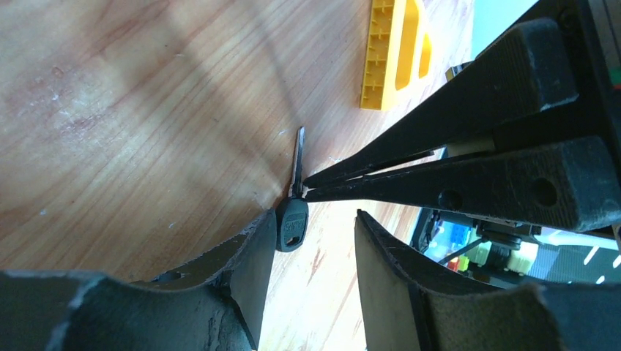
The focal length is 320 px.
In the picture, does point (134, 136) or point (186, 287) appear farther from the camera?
point (134, 136)

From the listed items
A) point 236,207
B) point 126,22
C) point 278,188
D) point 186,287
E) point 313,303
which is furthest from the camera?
point 313,303

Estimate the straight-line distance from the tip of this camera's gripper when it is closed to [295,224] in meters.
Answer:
0.02

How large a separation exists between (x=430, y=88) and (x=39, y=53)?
1.203 feet

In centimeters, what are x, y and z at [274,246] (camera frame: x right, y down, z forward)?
(-2.0, 3.2, 15.2)

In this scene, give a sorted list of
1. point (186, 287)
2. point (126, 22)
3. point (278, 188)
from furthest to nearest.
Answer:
1. point (278, 188)
2. point (126, 22)
3. point (186, 287)

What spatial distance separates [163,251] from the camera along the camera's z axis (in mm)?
106

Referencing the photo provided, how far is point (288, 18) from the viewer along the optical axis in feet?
0.45

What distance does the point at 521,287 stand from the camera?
0.04 metres

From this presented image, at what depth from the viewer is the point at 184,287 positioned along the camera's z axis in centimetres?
6.3

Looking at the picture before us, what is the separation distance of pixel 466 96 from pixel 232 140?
8.4cm

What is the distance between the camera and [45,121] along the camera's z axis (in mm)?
73

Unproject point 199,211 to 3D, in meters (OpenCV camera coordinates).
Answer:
(-0.043, 0.012, 0.116)

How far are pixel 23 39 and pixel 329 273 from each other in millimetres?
200

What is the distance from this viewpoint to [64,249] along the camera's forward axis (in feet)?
0.27

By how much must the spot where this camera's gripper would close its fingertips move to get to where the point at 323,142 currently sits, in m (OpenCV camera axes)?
(0.006, -0.038, 0.034)

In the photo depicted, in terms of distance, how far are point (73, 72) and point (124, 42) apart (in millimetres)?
15

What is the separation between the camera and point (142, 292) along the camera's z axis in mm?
41

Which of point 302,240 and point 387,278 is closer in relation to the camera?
point 387,278

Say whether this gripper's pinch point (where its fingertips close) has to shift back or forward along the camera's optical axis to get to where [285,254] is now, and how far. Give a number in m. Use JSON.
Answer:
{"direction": "forward", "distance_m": 0.023}

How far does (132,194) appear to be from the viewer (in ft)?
0.31

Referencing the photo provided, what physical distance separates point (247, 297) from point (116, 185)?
4.9cm

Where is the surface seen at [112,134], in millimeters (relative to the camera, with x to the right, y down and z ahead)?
(-56, -12, 85)

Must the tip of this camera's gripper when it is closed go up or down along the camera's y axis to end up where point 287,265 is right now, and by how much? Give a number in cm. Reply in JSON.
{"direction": "down", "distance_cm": 3.1}

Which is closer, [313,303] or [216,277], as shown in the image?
[216,277]

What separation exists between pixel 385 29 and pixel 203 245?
0.17 meters

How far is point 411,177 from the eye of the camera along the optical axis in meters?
0.12
